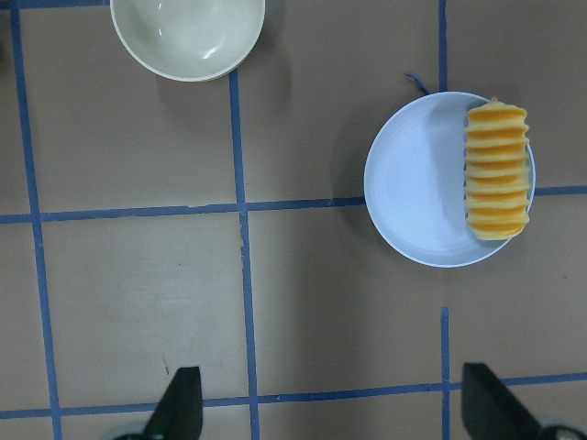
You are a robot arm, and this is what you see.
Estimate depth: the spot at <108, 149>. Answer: 49.3 cm
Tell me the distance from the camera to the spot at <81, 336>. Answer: 51.2 cm
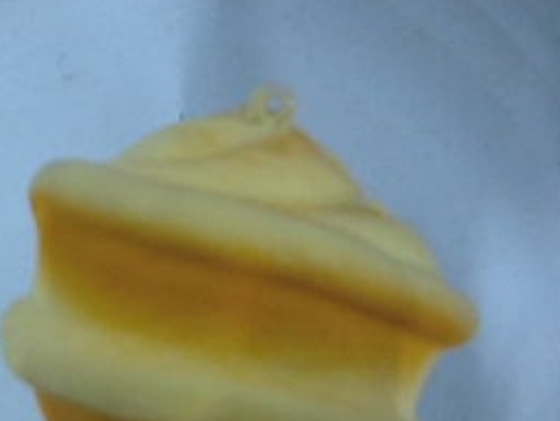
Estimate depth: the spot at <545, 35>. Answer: 17.5 cm
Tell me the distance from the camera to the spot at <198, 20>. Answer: 17.4 cm
